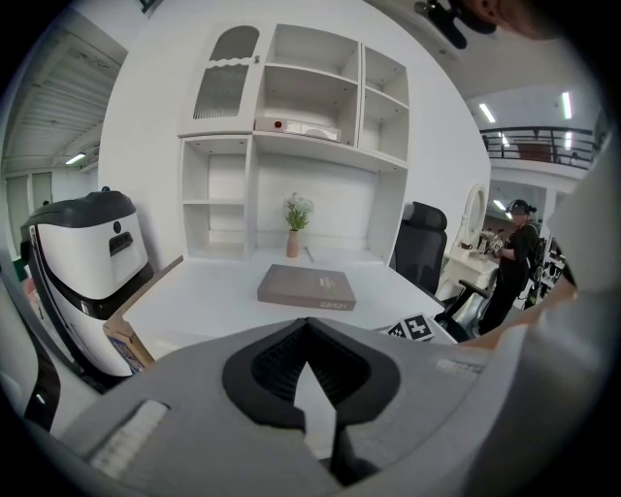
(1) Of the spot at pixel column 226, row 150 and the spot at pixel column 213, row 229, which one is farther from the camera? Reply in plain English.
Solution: It's the spot at pixel column 213, row 229.
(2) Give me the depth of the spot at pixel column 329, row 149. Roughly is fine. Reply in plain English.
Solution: I'd estimate 22 inches.
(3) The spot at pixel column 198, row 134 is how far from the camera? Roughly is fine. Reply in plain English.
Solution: Estimated at 15 inches.
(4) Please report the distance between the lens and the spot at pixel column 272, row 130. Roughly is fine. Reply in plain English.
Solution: Roughly 17 inches from the viewpoint.
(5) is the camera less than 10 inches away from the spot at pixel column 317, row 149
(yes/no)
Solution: no
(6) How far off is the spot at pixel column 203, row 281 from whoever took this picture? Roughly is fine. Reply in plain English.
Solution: About 17 inches from the camera.
